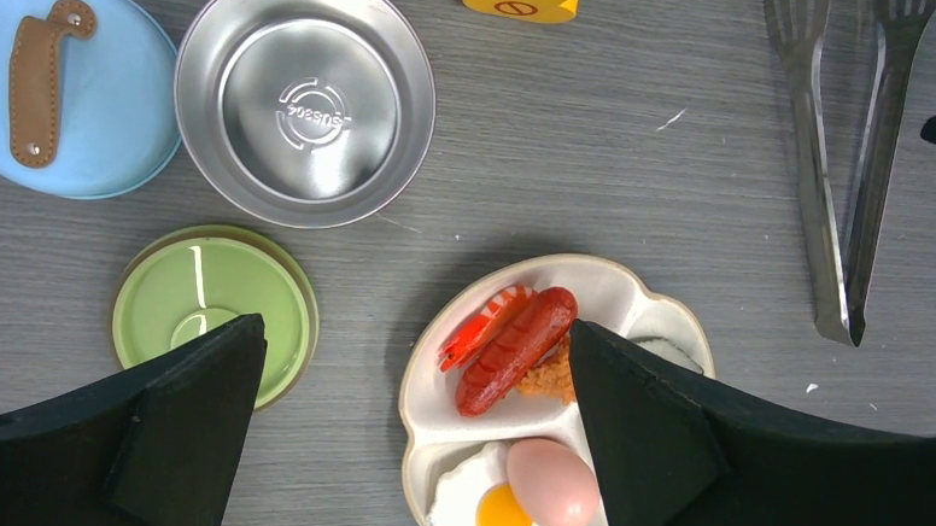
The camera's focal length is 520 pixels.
Query: A gripper sweeps horizontally across the image from the right edge to the left edge. Which does it pass first, the fried egg at <479, 522> or the green lid at <202, 280>?
Result: the fried egg
Query: Taking error as where the robot ended minus where it should be, in image x increasing rightward: if it should be at the blue lid at <110, 117> but ended at the fried egg at <479, 522>, is the error positive or negative?
Result: positive
Query: If a level laser beam moves downward across the image from its top, which of the fried egg at <479, 522> or the blue lid at <110, 117> does it cross first?
Result: the blue lid
